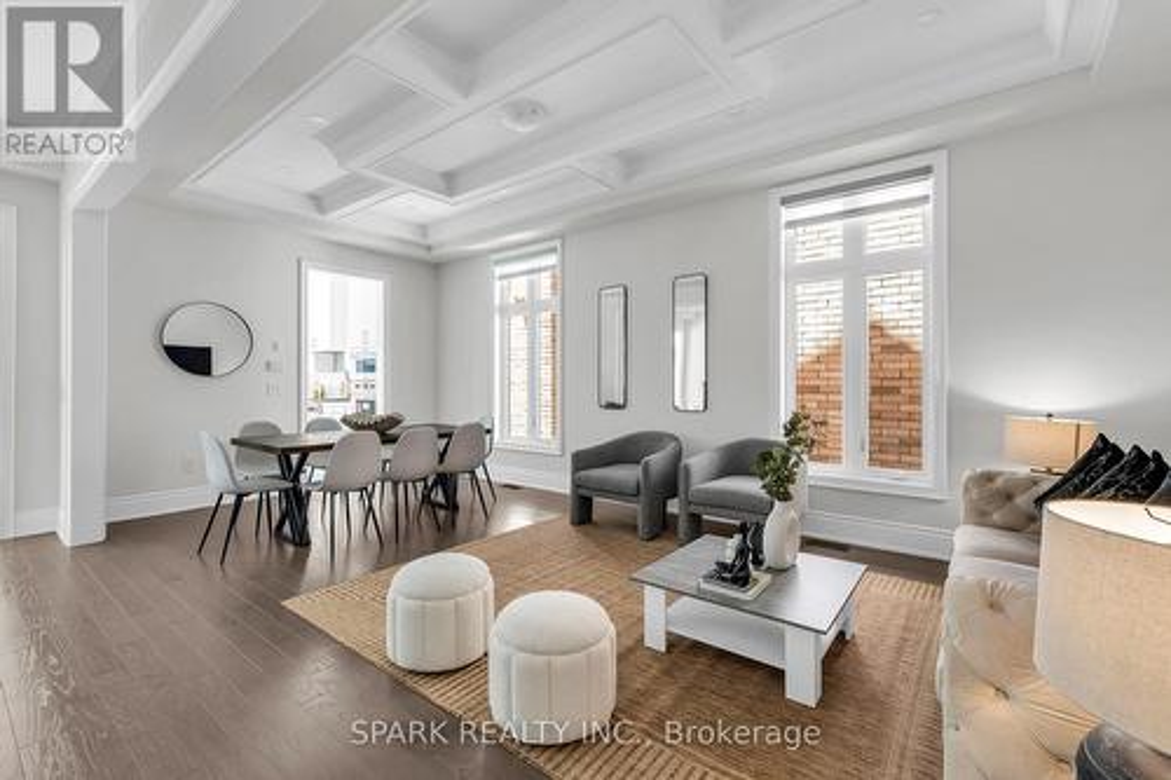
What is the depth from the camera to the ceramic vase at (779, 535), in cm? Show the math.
Edge pixels: (781, 500), (781, 570)
Actual span across the view ≈ 32.3 cm
Span in the image = 570 - 500 = 70 px
Focal length ≈ 550 px
Depth = focal length · actual span / span in the image = 550 · 32.3 / 70 = 253.8 cm
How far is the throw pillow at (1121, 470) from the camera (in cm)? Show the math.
Edge pixels: (1086, 498), (1141, 446)
Actual span across the view ≈ 30.1 cm
Span in the image = √((1141 - 1086)² + (498 - 446)²) = 76 px
Depth = focal length · actual span / span in the image = 550 · 30.1 / 76 = 217.8 cm
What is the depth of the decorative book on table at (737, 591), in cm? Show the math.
Edge pixels: (699, 586), (772, 578)
Actual span across the view ≈ 30.9 cm
Span in the image = √((772 - 699)² + (586 - 578)²) = 73 px
Depth = focal length · actual span / span in the image = 550 · 30.9 / 73 = 232.8 cm
